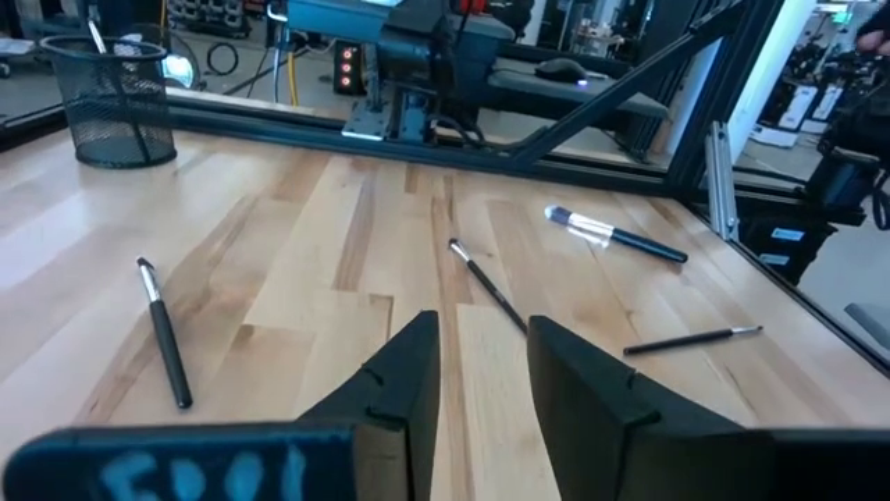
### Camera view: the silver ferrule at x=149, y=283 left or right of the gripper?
Left, no doubt.

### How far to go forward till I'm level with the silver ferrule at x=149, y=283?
Estimated 151 mm.

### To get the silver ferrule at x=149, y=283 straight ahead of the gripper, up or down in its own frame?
Move the gripper down.

